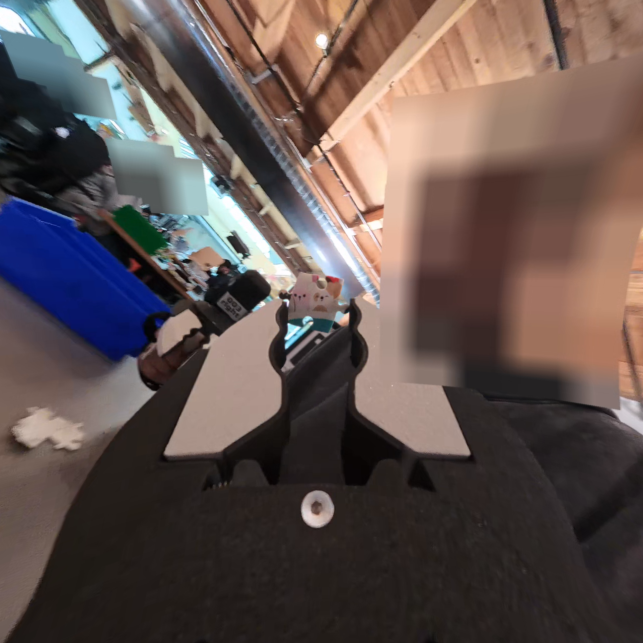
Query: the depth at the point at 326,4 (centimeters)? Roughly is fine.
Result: 258 cm.
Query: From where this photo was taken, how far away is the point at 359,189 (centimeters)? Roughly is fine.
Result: 407 cm.
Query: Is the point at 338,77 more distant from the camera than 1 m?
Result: Yes.
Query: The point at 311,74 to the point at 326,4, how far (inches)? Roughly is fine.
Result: 28 in.
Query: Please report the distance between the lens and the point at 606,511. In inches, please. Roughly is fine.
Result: 10 in.
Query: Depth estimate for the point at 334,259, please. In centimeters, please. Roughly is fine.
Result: 471 cm.
